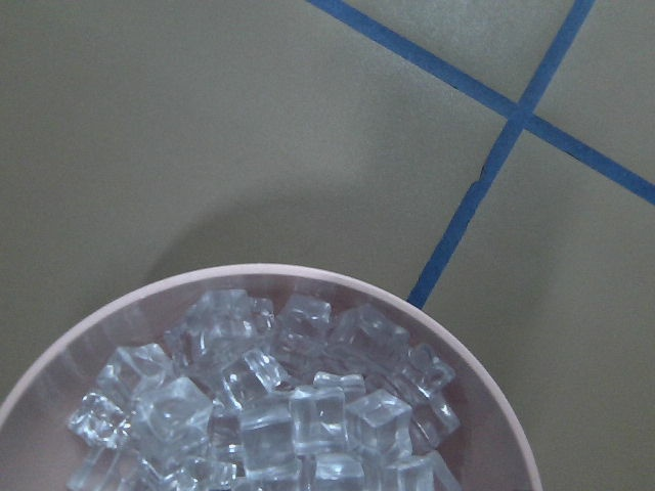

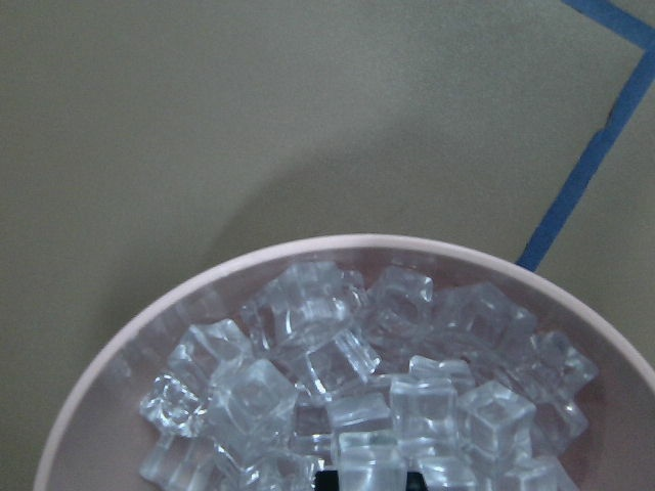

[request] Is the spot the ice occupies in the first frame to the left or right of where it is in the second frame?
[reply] right
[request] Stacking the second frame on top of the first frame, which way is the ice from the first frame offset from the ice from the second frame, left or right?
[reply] right
